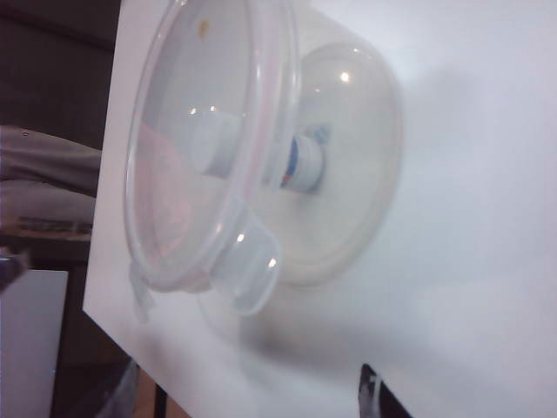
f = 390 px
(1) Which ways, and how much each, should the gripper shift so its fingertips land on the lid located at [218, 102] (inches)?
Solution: Left: 1.1 inches, up: 0.9 inches, forward: 5.3 inches.
